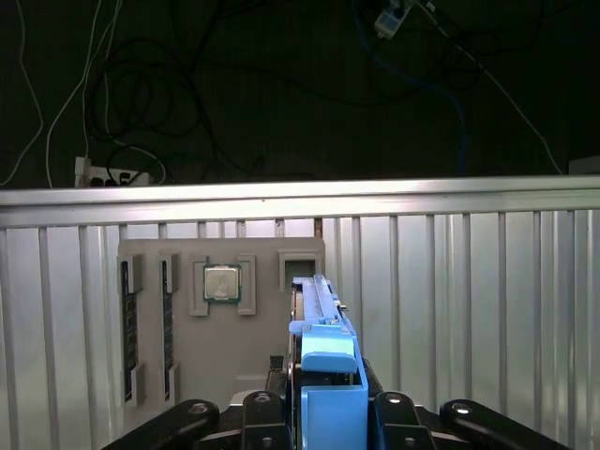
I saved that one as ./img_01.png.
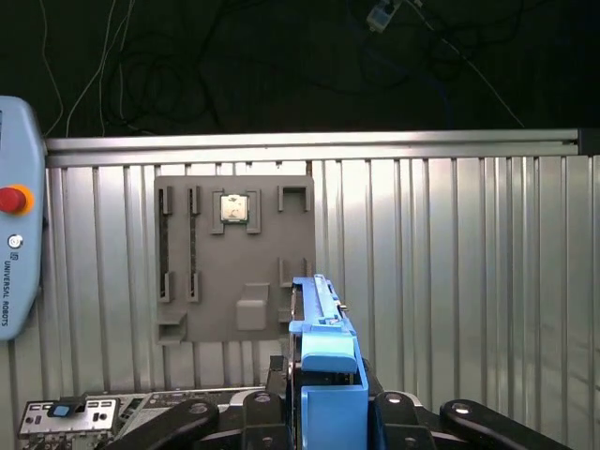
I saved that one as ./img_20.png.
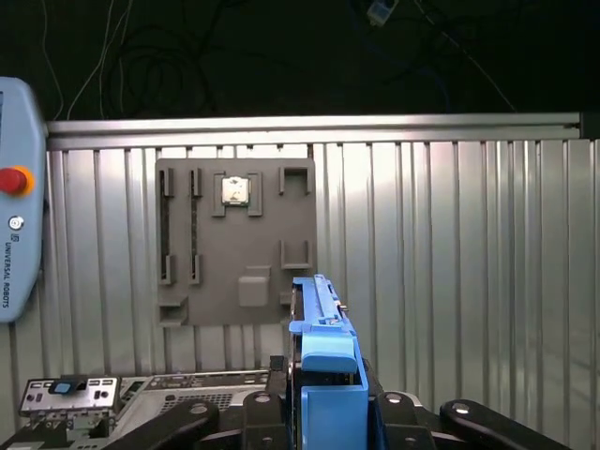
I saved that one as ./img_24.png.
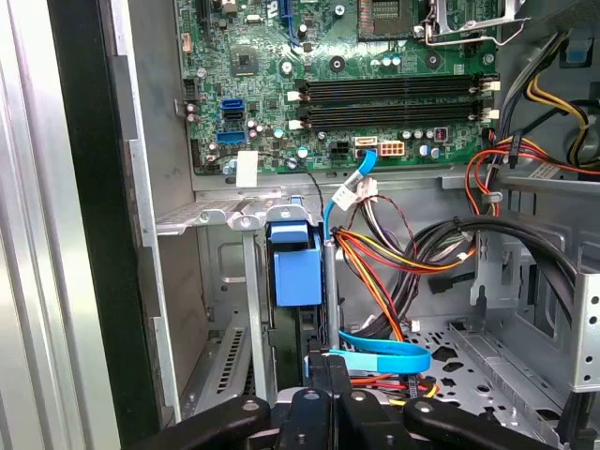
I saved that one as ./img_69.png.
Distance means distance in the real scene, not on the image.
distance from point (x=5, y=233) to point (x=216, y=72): 23.8 centimetres
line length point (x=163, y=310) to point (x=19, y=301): 26.6 centimetres
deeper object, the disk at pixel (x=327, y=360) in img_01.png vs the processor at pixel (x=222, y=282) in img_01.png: the processor
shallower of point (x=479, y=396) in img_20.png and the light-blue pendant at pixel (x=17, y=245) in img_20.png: the light-blue pendant at pixel (x=17, y=245) in img_20.png
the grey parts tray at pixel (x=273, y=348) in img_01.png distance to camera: 38.0 centimetres
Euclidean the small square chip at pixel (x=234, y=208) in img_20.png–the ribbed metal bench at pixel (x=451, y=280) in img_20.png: 31.3 centimetres
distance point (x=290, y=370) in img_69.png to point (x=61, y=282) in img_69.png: 26.3 centimetres
